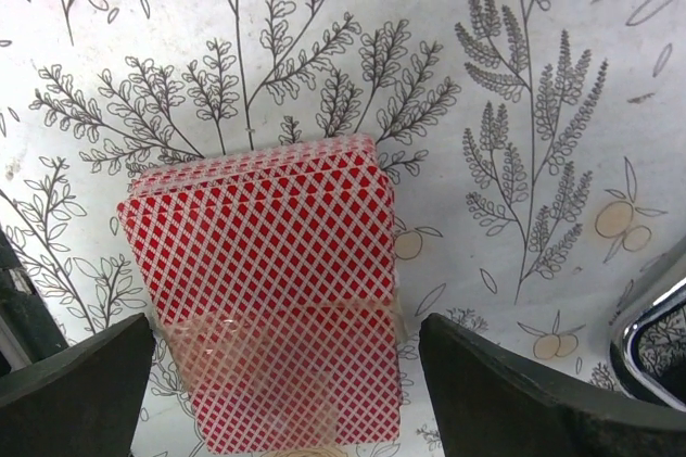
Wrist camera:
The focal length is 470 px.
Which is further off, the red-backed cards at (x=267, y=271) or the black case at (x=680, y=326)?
the black case
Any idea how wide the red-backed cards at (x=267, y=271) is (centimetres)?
roughly 6.4 centimetres
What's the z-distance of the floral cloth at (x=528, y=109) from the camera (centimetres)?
roughly 12.0 centimetres
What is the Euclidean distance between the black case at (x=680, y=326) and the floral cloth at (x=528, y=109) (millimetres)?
roughly 96 millimetres
